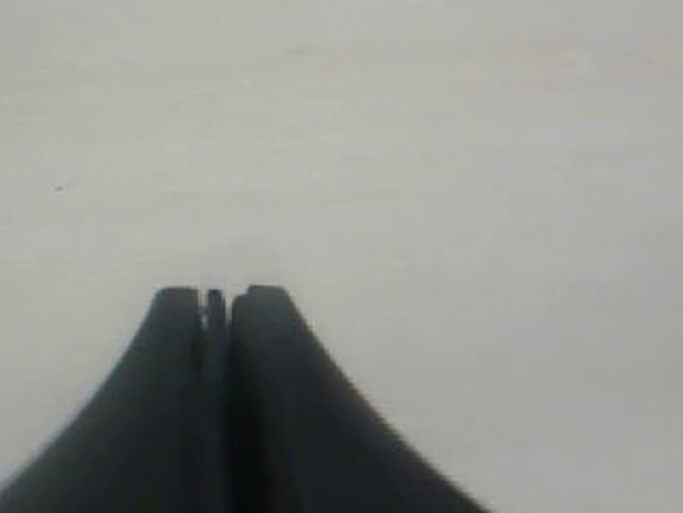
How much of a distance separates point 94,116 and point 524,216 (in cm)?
22.0

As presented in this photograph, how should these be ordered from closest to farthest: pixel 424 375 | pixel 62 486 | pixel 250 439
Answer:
pixel 62 486, pixel 250 439, pixel 424 375

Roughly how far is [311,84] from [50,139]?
0.137 metres

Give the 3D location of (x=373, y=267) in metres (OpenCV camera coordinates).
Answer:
(0.012, 0.004, 0.422)

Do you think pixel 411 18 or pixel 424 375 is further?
pixel 411 18

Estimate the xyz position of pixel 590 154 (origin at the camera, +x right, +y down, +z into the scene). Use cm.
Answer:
(11.0, -4.6, 48.0)

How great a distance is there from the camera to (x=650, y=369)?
379mm

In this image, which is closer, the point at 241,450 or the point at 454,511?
the point at 454,511

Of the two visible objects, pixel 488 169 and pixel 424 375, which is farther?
pixel 488 169

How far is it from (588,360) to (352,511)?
319mm

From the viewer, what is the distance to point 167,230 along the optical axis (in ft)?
1.455

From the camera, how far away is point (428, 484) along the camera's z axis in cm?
8.1

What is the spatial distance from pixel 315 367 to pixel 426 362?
28.6cm

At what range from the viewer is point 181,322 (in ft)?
0.345

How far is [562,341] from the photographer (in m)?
0.389

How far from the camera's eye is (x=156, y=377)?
0.304 ft

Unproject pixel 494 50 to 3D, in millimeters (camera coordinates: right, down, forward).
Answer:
(81, -109, 558)

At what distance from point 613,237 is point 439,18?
8.13 inches

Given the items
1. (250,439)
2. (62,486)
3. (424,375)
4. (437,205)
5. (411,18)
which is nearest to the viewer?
(62,486)

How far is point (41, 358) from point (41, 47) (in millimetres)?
256

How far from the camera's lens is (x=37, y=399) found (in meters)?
0.371

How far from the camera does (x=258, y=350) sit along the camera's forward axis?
10.0 centimetres

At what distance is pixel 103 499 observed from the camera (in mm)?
73
